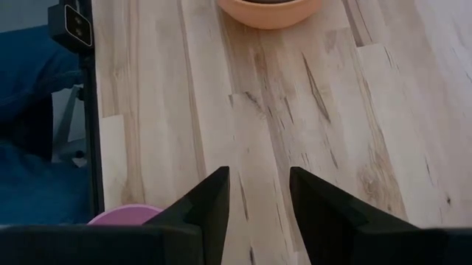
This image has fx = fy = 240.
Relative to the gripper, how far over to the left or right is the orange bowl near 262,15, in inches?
Right 0.7 inches
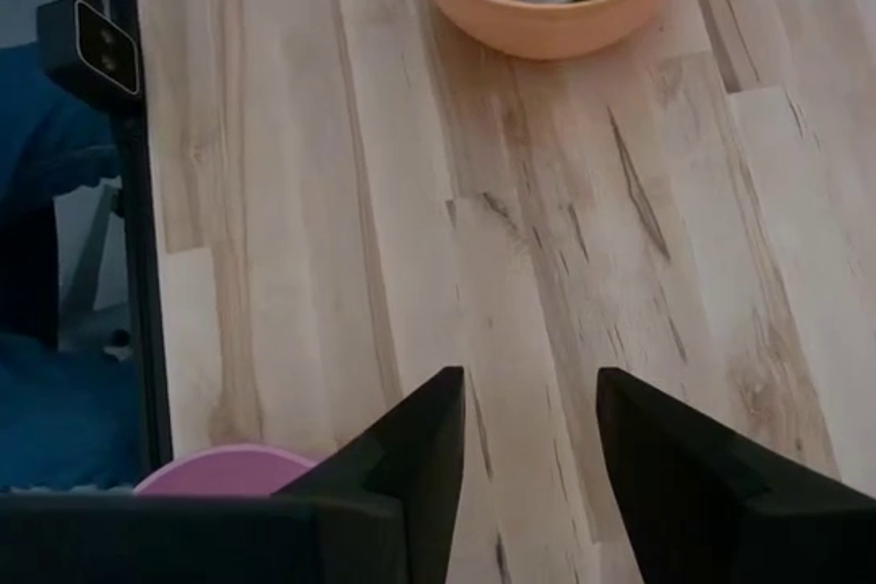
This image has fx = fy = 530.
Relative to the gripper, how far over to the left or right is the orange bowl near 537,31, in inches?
Right 0.7 inches
